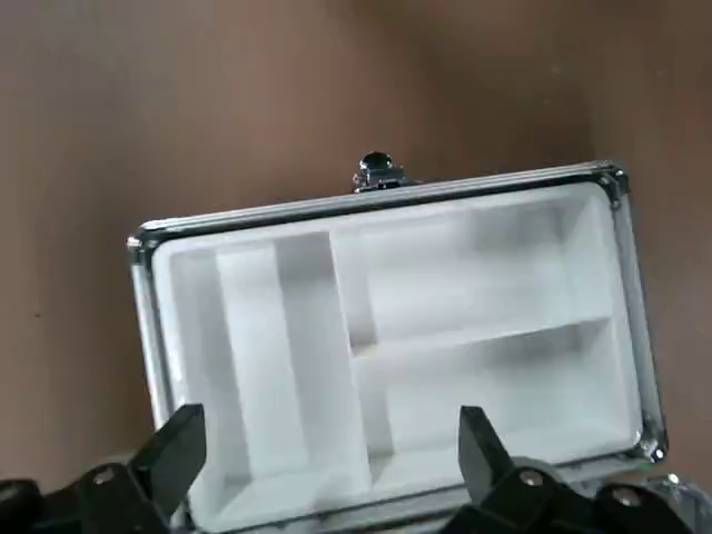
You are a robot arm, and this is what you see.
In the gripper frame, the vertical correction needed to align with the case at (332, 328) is 0.4 inches up.
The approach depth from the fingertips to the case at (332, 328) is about 3.4 inches.
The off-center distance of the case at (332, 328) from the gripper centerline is 0.3 inches left.
